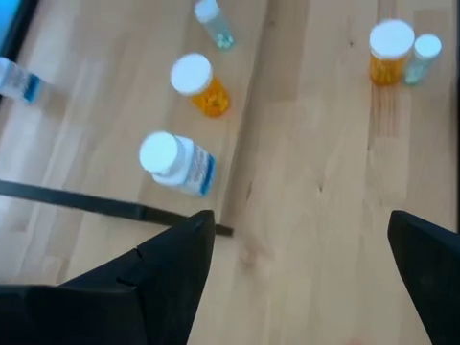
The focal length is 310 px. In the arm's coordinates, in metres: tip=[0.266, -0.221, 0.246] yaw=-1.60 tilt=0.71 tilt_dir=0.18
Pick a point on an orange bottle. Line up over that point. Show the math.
Orange bottle: pixel (195, 82)
Spot straight below the gripper: (322, 268)
Offset right in the picture ≈ -0.113 m
Offset up in the picture ≈ 0.176 m
Picture right, in the arm's axes = (cos(yaw), sin(yaw)) = (cos(-1.60), sin(-1.60)) = (-0.029, -1.000)
Picture up, in the arm's axes = (-sin(yaw), cos(yaw)) = (1.000, -0.029)
Move = offset right × picture right + offset up × picture up = -0.113 × (-0.029, -1.000) + 0.176 × (1.000, -0.029) = (0.179, 0.108) m
Goal = tip + move = (0.266, -0.221) + (0.179, 0.108) = (0.445, -0.113) m
Distance to move = √(0.179² + 0.108²) = 0.209 m
Lined up before moving (within 0.02 m)? 0.209 ≥ 0.02, so no
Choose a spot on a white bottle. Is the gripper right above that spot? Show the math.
White bottle: pixel (180, 164)
Spot straight below the gripper: (322, 268)
Offset right in the picture ≈ -0.123 m
Offset up in the picture ≈ 0.088 m
Picture right, in the arm's axes = (cos(yaw), sin(yaw)) = (cos(-1.60), sin(-1.60)) = (-0.029, -1.000)
Picture up, in the arm's axes = (-sin(yaw), cos(yaw)) = (1.000, -0.029)
Move = offset right × picture right + offset up × picture up = -0.123 × (-0.029, -1.000) + 0.088 × (1.000, -0.029) = (0.092, 0.120) m
Goal = tip + move = (0.266, -0.221) + (0.092, 0.120) = (0.358, -0.101) m
Distance to move = √(0.092² + 0.120²) = 0.151 m
Lined up (within 0.02 m)? 0.151 ≥ 0.02, so no
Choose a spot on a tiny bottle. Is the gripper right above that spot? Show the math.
Tiny bottle: pixel (427, 43)
Spot straight below the gripper: (322, 268)
Offset right in the picture ≈ 0.125 m
Offset up in the picture ≈ 0.219 m
Picture right, in the arm's axes = (cos(yaw), sin(yaw)) = (cos(-1.60), sin(-1.60)) = (-0.029, -1.000)
Picture up, in the arm's axes = (-sin(yaw), cos(yaw)) = (1.000, -0.029)
Move = offset right × picture right + offset up × picture up = 0.125 × (-0.029, -1.000) + 0.219 × (1.000, -0.029) = (0.215, -0.131) m
Goal = tip + move = (0.266, -0.221) + (0.215, -0.131) = (0.481, -0.352) m
Distance to move = √(0.215² + (-0.131)²) = 0.252 m
Lined up (within 0.02 m)? 0.252 ≥ 0.02, so no
